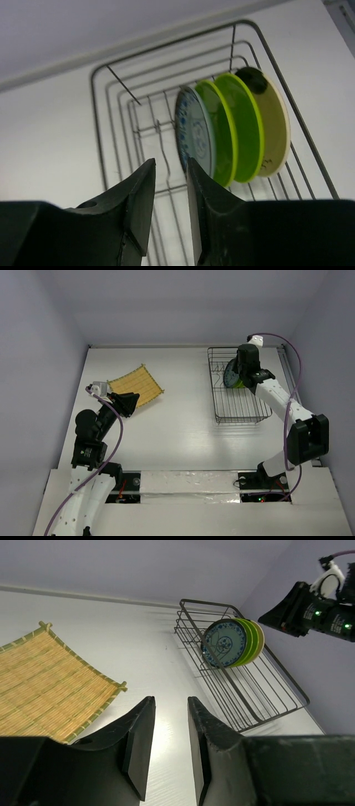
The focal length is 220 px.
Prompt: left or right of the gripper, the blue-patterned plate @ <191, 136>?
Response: Right.

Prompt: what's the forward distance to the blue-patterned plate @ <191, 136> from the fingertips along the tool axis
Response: 5.0 in.

